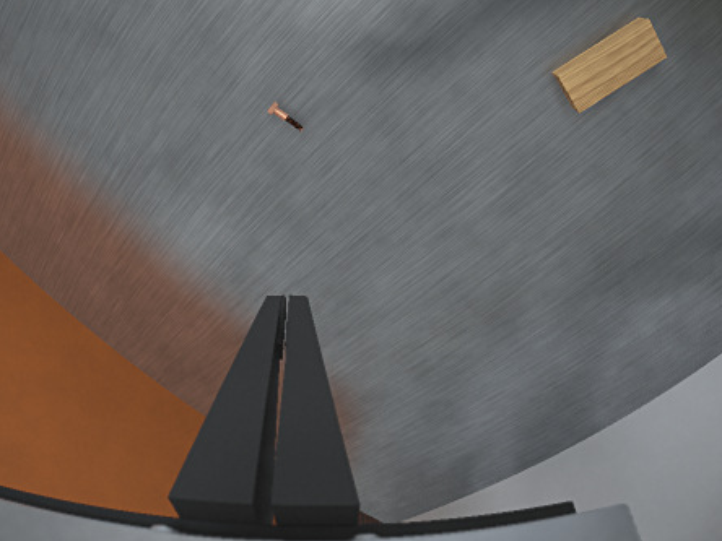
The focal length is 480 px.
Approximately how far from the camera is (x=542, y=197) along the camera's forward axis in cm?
37.4

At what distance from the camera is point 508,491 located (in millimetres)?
574

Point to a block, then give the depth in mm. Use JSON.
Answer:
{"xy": [610, 64], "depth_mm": 293}

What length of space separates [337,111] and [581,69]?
18.6 centimetres

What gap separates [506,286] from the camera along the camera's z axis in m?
0.425

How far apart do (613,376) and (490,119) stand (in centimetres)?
32.4

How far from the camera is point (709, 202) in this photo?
0.356 metres

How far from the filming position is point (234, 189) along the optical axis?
396 millimetres

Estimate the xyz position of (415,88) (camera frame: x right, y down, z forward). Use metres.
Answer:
(0.041, -0.135, 0.337)

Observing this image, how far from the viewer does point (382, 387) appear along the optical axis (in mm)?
509

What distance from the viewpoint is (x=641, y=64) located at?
0.289 m

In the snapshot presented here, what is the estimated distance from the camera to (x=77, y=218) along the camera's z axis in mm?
428

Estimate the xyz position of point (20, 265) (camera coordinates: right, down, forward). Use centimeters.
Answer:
(-40.7, -0.1, 47.4)

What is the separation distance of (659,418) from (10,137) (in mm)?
775

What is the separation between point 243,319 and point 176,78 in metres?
0.244

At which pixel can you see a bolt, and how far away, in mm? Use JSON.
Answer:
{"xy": [283, 116], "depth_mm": 350}
